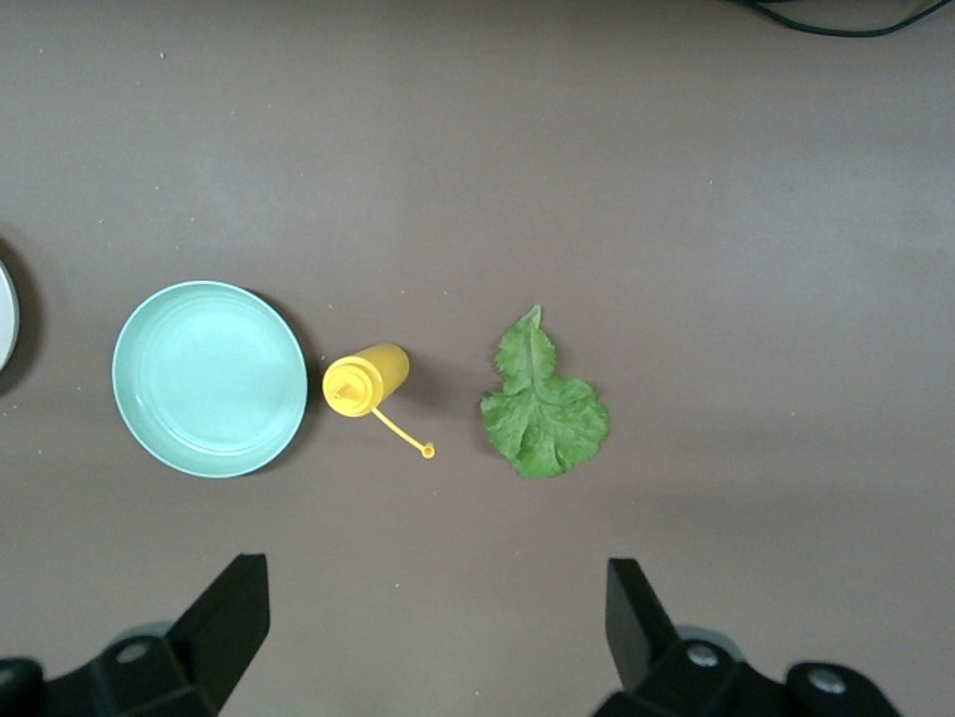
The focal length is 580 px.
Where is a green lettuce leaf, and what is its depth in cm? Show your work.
Pixel: (545, 413)
Edges: (496, 346), (575, 465)
Size in pixels = sqrt((575 - 496)^2 + (465 - 346)^2) = 143 px
Physical size ≈ 14.4 cm
Depth = focal length * physical size / size in pixels = 580 * 14.4 / 143 = 58.4 cm
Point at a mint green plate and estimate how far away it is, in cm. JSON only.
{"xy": [209, 378], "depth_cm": 59.1}
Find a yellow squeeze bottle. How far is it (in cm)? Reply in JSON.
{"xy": [366, 383], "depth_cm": 43.8}
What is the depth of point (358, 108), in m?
0.56
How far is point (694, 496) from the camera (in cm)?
59.3
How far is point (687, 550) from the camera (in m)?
0.60
